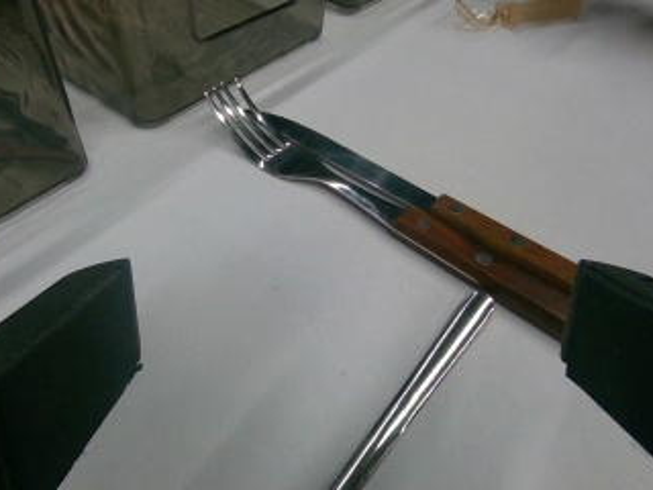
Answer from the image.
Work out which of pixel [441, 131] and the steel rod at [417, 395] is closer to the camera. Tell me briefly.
The steel rod at [417, 395], I think.
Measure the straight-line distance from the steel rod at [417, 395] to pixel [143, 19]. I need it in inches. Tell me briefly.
I get 6.9 inches.
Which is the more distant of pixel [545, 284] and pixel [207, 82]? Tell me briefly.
Pixel [207, 82].
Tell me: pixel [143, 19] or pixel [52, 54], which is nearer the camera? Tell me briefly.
Pixel [52, 54] is in front.
